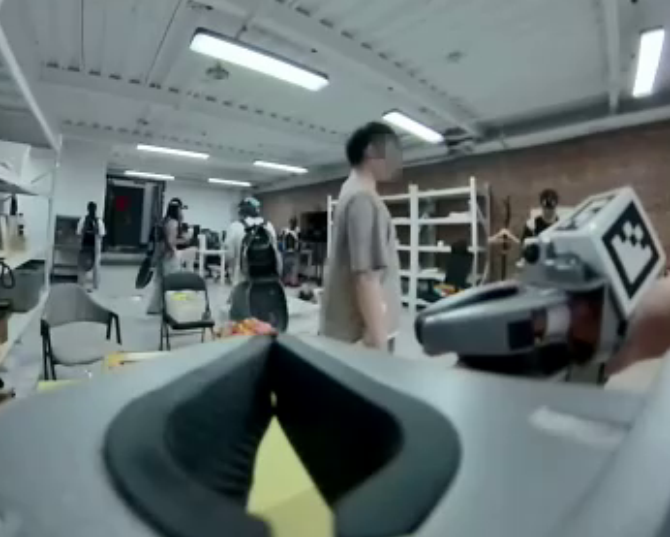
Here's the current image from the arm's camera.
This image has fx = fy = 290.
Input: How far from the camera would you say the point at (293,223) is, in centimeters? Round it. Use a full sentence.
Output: Seen from the camera, the point at (293,223) lies at a depth of 565 centimeters.
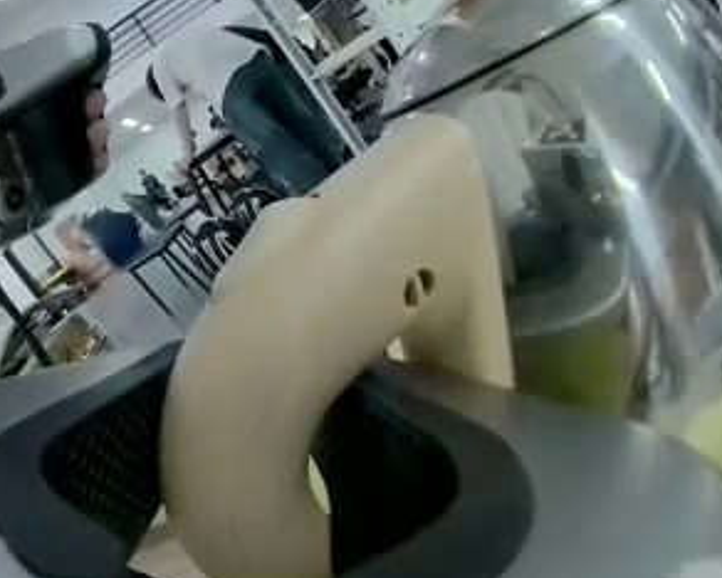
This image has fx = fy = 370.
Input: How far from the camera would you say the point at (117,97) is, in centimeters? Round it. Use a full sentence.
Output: Seen from the camera, the point at (117,97) lies at a depth of 529 centimeters.
